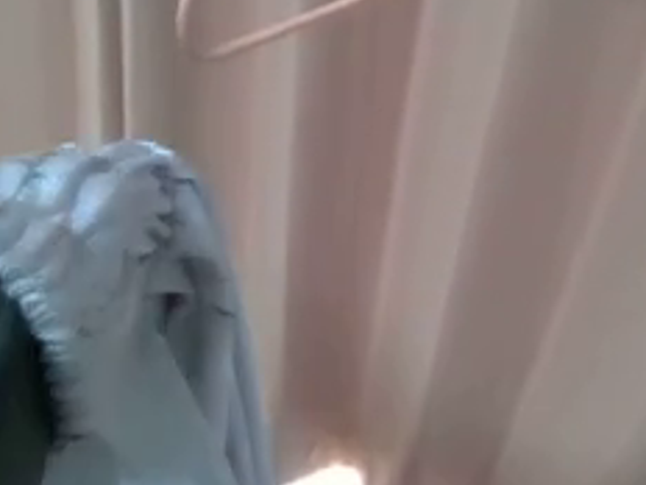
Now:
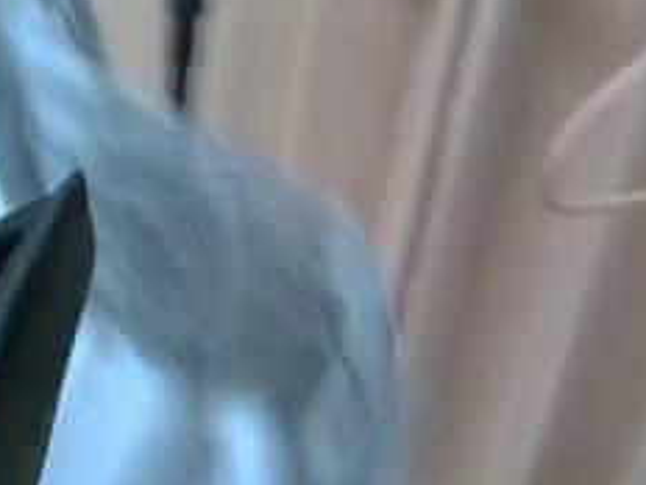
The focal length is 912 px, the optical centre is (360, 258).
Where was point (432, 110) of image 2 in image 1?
out of view
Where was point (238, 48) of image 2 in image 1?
out of view
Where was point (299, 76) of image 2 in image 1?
out of view
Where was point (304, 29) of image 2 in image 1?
out of view
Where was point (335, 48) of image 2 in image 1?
out of view
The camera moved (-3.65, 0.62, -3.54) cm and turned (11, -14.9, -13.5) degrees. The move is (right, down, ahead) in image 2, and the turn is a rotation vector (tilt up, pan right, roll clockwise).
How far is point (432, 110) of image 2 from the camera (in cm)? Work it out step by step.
In image 1: out of view, so can't triangulate
Depth ≈ 95.4 cm
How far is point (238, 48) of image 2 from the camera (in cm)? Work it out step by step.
In image 1: out of view, so can't triangulate
Depth ≈ 111.9 cm
